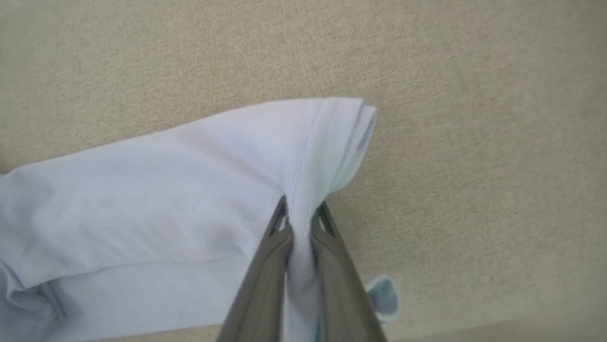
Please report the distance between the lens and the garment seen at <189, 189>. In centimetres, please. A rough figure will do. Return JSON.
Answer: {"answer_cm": 18}
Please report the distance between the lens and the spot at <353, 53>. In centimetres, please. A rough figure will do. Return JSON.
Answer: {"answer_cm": 18}
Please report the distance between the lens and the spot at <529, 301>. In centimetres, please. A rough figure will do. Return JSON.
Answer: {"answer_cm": 15}
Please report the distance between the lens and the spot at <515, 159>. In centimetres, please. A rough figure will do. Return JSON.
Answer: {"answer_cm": 16}
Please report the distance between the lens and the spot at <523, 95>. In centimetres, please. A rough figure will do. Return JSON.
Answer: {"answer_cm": 16}
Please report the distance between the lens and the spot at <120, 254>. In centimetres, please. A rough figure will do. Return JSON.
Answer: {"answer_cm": 19}
